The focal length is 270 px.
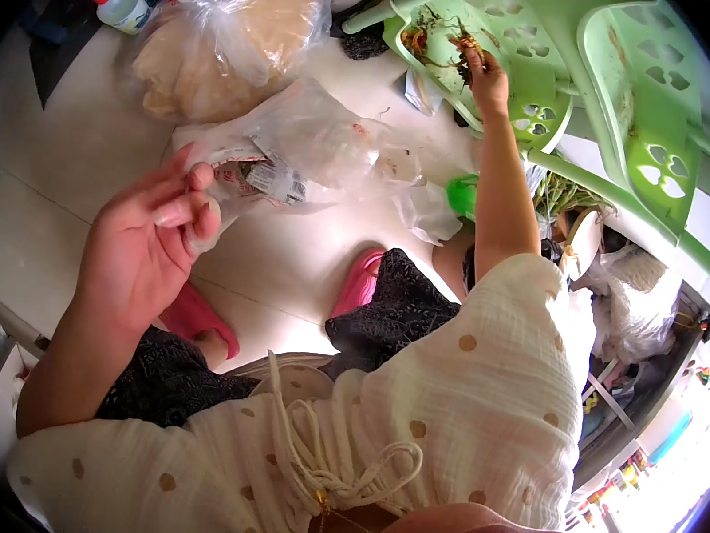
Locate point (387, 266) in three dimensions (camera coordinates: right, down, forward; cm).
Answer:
(4.3, 0.0, 35.8)

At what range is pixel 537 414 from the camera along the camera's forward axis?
13.1 cm

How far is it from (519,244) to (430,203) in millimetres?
308

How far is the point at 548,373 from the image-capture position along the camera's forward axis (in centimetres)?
15.6

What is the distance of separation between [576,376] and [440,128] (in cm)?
55.8

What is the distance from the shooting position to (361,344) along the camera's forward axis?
0.273 meters

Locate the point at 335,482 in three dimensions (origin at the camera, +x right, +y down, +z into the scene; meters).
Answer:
(-0.012, 0.141, 0.137)

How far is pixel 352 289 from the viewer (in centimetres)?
62.0

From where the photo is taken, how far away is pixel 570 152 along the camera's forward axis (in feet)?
1.355

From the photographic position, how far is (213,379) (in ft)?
0.953

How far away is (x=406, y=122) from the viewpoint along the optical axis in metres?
0.467

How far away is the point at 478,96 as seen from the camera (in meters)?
0.312

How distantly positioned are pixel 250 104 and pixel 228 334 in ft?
1.548

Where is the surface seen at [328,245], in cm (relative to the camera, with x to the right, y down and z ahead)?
(-5.3, -4.2, 55.4)

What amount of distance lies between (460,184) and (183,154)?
1.707 feet

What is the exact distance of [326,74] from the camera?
1.259 feet
